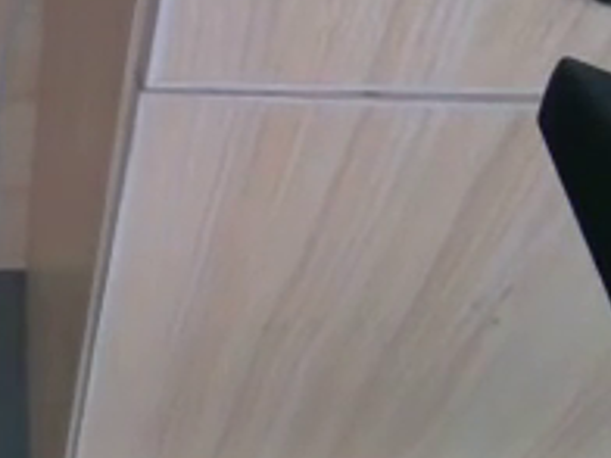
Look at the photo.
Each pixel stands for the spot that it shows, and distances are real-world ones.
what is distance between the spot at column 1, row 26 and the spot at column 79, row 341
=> It's about 50.1 cm.
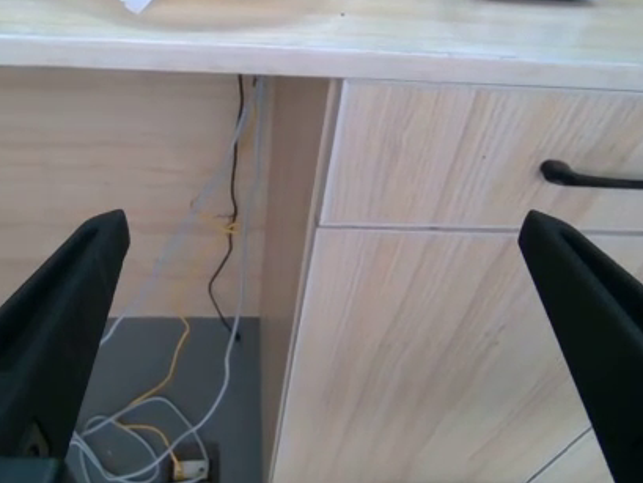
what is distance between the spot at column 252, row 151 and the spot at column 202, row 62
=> It's about 64.9 cm.
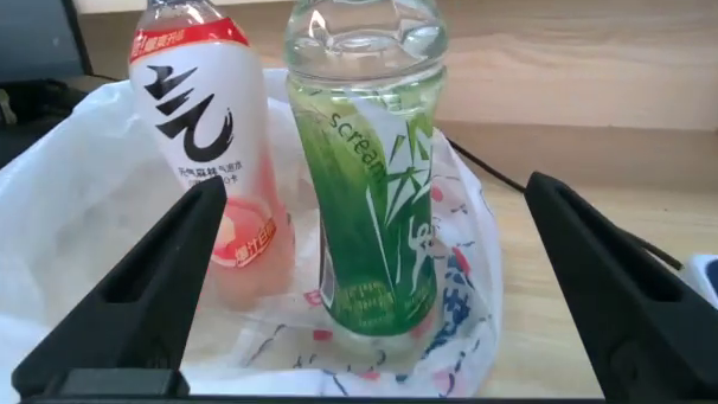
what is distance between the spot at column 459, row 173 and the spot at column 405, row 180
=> It's about 12.4 cm.
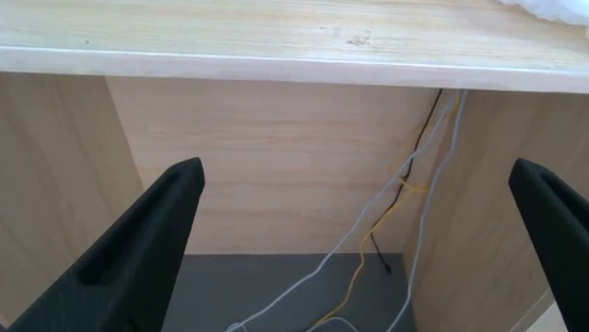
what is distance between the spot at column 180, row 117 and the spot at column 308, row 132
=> It's about 28.5 cm.
